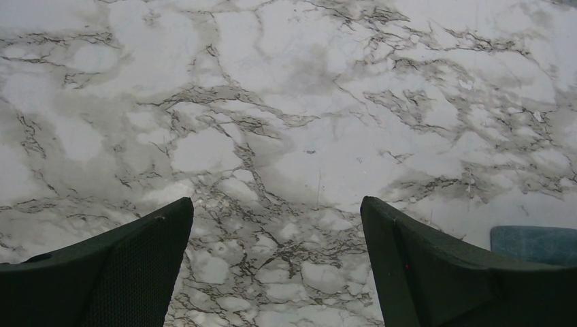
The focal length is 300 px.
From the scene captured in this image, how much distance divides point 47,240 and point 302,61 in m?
0.259

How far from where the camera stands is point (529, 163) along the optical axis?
0.298 meters

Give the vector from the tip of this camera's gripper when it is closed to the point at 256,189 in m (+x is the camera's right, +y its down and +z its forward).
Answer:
(-0.023, 0.001, 0.105)

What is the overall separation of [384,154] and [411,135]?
3.5cm

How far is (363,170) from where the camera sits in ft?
0.889

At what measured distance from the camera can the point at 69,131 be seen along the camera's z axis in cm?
24.0

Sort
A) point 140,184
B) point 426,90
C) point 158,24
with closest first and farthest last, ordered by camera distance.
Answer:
point 140,184, point 158,24, point 426,90

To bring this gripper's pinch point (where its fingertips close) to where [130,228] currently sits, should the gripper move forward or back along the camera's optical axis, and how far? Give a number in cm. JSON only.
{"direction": "back", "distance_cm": 4.8}

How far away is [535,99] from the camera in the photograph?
12.26 inches

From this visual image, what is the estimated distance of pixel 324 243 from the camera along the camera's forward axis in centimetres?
25.6

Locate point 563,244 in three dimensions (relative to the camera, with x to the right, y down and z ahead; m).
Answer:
(0.229, 0.065, 0.246)

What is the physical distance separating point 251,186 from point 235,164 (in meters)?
0.024

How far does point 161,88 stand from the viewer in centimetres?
25.7

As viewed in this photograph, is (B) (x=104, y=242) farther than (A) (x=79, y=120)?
No

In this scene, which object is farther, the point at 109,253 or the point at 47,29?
the point at 47,29

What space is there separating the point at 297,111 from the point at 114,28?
0.178 metres

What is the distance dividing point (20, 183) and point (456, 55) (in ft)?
1.360

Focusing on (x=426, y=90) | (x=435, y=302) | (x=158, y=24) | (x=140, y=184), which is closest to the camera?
(x=435, y=302)

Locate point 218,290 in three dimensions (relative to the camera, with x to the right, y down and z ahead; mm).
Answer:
(-59, 100, 238)

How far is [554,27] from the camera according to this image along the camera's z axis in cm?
33.0

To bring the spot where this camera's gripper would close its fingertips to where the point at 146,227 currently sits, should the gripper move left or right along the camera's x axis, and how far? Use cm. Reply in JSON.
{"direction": "left", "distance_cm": 4.3}

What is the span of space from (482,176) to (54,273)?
32.8cm

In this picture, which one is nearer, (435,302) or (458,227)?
(435,302)

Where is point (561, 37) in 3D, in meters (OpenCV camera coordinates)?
(0.304, -0.145, 0.329)

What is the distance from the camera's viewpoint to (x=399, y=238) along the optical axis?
0.103m

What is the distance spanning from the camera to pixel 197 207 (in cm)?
24.5

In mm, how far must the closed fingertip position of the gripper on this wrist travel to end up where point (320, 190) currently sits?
118
